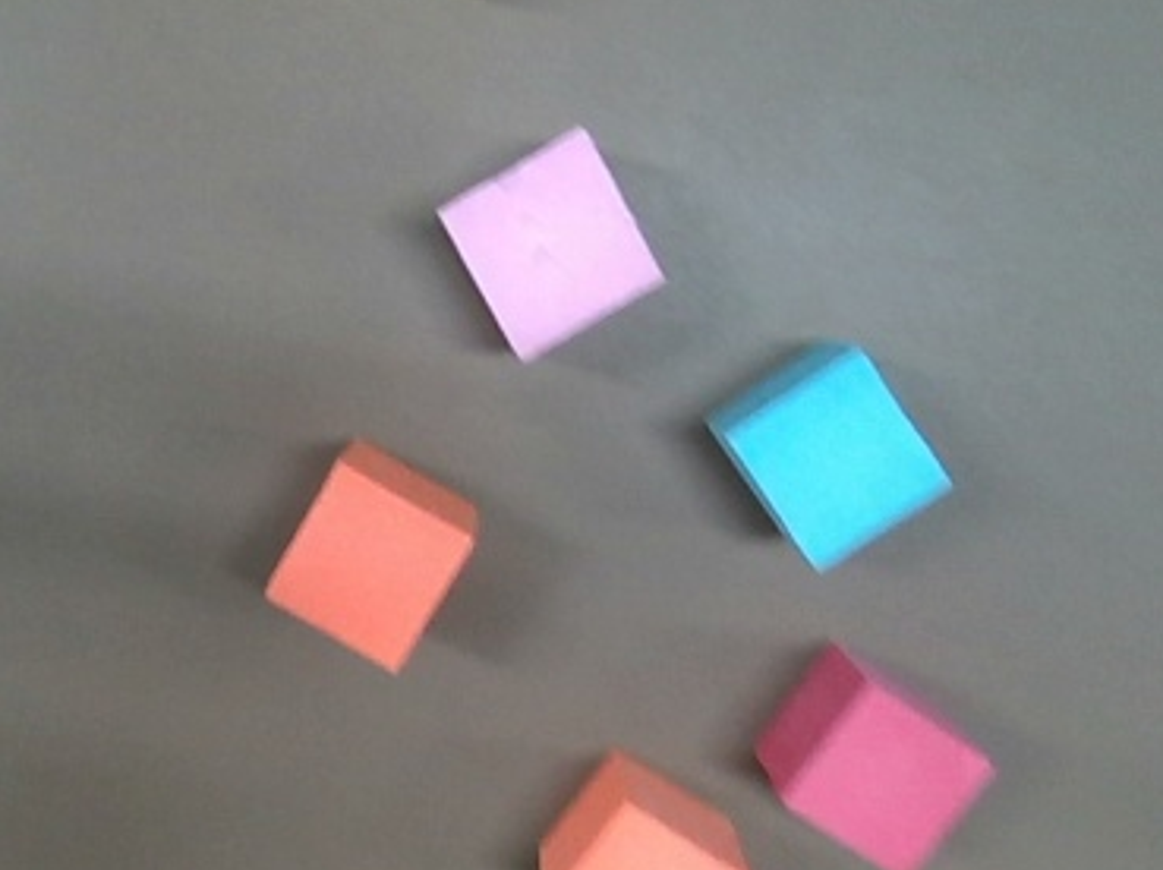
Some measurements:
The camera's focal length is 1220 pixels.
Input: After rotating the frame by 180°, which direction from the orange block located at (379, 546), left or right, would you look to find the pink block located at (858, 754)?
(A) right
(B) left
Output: B
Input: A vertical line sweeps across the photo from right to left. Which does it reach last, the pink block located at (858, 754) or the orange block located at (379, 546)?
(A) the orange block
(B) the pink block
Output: A
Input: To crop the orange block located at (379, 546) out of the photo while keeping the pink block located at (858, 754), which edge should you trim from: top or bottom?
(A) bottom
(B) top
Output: B
